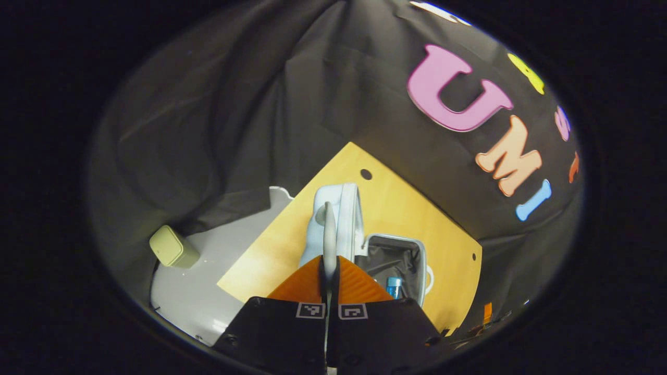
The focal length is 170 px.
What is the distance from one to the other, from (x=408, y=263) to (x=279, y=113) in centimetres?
84.2

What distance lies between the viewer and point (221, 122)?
1.420 ft

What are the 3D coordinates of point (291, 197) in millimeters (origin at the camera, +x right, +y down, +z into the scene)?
(-331, 61, 1262)

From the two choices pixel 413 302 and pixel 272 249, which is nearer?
pixel 413 302

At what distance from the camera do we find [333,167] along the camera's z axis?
1.921ft

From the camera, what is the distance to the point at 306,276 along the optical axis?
0.333 feet

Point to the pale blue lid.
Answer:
(344, 208)

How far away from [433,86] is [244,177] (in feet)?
3.125

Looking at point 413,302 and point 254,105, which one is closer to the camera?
point 413,302

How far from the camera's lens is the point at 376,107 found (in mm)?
515

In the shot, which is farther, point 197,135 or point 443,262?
point 443,262

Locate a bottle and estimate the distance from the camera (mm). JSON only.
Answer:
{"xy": [394, 286], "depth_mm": 377}

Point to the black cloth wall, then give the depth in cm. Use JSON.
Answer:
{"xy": [235, 104], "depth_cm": 41.8}

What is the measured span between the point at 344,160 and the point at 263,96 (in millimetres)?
436

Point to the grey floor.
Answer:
(198, 291)

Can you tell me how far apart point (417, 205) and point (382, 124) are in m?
0.396

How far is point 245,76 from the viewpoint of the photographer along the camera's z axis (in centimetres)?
33.9

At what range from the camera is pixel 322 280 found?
99mm

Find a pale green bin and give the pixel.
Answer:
[172,246]

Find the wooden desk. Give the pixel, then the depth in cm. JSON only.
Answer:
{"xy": [396, 208], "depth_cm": 58.3}

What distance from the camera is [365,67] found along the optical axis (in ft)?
1.348

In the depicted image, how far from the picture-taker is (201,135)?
0.381m

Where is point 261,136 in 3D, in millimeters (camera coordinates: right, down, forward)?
(-337, -290, 693)
